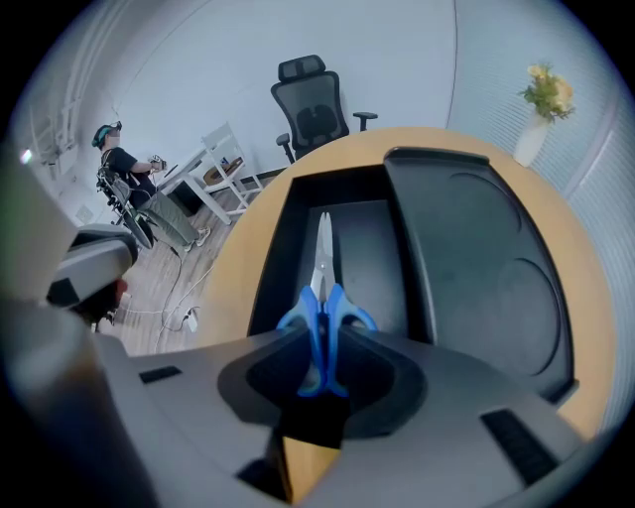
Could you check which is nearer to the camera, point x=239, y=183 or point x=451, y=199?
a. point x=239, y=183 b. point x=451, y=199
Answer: b
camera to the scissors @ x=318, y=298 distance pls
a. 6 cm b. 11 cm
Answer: b
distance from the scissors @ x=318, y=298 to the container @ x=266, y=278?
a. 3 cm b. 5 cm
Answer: b
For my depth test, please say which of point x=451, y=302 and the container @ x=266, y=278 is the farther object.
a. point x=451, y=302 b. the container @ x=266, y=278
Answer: b
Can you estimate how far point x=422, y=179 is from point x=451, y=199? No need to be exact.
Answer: 3 cm
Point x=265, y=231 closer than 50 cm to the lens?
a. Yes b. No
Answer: a
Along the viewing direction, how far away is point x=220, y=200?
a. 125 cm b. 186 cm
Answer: b
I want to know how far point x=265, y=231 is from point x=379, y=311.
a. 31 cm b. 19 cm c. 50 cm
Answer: b
